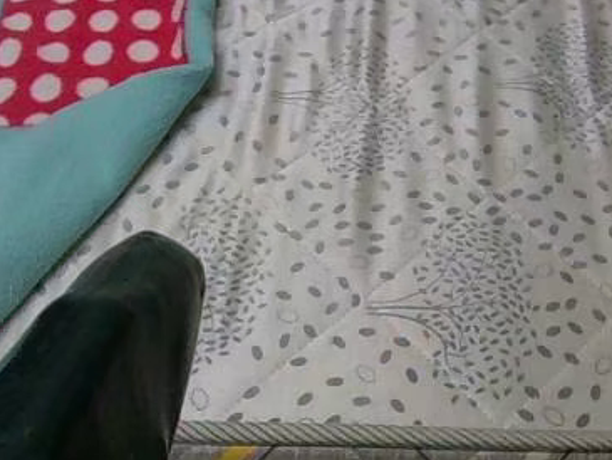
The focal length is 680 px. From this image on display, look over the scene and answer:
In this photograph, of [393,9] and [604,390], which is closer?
[604,390]

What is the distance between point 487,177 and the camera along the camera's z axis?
40.2 cm

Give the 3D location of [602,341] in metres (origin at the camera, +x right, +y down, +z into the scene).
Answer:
(0.157, 0.059, 0.349)

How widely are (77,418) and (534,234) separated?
353mm

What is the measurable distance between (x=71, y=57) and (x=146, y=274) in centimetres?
40.3

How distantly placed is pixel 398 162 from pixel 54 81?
0.714ft

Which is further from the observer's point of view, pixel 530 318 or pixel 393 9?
pixel 393 9

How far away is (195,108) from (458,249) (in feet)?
0.601

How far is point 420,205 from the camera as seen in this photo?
39.3 centimetres

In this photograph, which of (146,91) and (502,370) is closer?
(502,370)

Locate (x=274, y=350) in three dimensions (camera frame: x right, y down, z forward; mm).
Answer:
(-16, 62, 354)

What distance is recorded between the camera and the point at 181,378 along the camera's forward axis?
0.308 feet

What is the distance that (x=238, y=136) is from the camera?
421mm

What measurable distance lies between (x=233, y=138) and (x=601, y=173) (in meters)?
0.223

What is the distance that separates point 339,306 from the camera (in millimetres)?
364

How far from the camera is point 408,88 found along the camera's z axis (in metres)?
0.437

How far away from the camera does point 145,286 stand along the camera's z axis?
3.23 inches

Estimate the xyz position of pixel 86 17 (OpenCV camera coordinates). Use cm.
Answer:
(-14.3, -13.9, 46.9)

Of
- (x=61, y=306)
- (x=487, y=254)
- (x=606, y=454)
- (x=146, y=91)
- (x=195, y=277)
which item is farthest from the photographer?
(x=146, y=91)

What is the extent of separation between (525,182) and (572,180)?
0.095ft

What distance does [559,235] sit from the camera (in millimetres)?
381

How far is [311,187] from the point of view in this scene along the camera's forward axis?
402mm

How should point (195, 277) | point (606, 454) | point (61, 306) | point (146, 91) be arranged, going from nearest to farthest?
point (61, 306), point (195, 277), point (606, 454), point (146, 91)
